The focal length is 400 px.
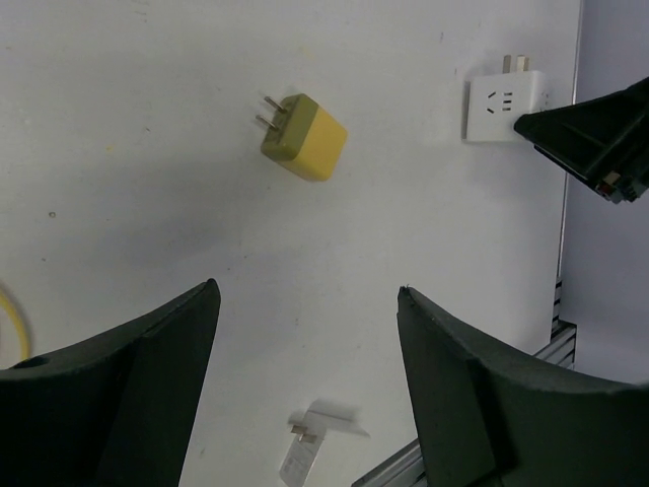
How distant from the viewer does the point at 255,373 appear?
0.285 meters

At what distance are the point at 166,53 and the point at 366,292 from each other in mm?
229

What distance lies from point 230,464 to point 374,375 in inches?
5.74

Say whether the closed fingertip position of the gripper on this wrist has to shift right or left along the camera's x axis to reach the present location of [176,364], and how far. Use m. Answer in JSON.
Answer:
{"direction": "left", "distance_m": 0.034}

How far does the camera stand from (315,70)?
0.276 meters

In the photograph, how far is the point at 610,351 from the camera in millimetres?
630

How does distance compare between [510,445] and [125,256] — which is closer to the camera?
[510,445]

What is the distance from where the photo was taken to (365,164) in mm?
319

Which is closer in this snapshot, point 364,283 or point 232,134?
point 232,134

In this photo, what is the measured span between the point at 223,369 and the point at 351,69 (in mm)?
235

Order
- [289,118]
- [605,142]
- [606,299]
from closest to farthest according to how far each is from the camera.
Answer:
[289,118]
[605,142]
[606,299]

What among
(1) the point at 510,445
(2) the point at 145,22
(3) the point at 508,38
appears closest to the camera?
(1) the point at 510,445

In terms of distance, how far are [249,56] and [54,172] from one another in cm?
13.0

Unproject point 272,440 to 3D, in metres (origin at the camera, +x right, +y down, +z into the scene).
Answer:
(-0.039, 0.150, 0.304)

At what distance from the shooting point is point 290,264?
28.9 cm

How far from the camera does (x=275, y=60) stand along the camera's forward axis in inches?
10.10

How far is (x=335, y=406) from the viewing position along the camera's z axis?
0.341m

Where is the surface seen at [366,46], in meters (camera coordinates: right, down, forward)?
(0.033, -0.152, 0.301)

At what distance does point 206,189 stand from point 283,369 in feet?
0.481

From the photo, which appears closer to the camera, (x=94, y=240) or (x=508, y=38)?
(x=94, y=240)

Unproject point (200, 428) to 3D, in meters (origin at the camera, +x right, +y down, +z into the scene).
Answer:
(-0.082, 0.122, 0.264)

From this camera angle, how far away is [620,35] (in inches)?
21.21

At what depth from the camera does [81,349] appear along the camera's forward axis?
85 mm

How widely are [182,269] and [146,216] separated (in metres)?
0.038

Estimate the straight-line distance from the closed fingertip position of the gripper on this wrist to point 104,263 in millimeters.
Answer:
130

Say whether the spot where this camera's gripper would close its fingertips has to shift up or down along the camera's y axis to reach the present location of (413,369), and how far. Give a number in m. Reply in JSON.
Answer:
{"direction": "down", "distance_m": 0.021}

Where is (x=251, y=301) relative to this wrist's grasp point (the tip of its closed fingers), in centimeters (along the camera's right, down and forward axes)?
(-4.3, 2.1, 12.4)
